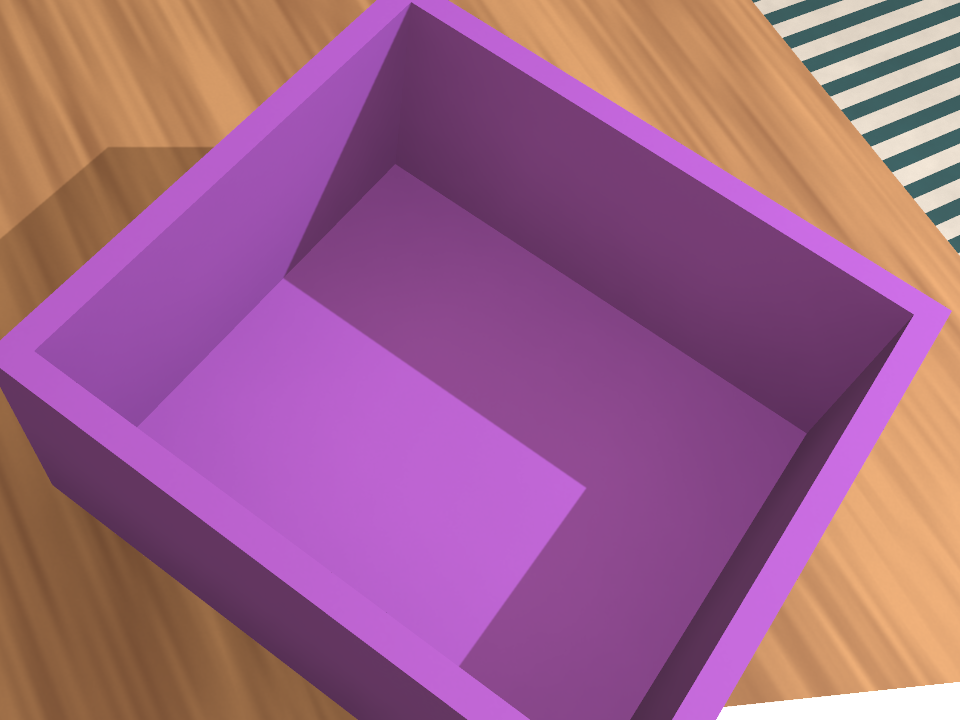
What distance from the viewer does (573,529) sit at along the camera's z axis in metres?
0.256

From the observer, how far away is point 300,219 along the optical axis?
0.265m

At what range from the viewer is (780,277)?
0.789 feet

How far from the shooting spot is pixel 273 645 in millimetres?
230

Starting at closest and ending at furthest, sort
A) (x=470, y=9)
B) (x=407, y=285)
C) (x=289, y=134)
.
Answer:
1. (x=289, y=134)
2. (x=407, y=285)
3. (x=470, y=9)

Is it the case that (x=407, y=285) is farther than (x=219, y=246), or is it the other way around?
(x=407, y=285)

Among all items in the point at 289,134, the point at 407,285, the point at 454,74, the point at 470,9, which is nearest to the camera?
the point at 289,134

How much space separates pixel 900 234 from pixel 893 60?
1.043 m

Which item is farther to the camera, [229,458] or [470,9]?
[470,9]

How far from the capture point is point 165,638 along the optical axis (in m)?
0.237

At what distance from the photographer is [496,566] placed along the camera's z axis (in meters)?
0.250

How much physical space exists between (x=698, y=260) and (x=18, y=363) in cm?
13.9

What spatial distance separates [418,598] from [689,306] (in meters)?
0.090

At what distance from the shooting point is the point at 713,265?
251 millimetres

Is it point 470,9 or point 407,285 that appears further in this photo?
point 470,9

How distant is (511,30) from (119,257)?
15.8cm

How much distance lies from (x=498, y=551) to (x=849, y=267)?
0.308 ft

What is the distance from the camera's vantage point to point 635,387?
27.5 centimetres

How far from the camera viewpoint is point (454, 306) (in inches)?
10.98

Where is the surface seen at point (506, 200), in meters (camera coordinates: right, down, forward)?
(0.006, -0.038, 0.279)

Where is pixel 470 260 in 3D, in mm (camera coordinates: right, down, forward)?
(-2, -25, 286)

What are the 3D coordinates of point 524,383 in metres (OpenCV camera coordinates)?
(0.010, 0.005, 0.271)

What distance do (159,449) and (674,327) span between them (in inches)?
5.17
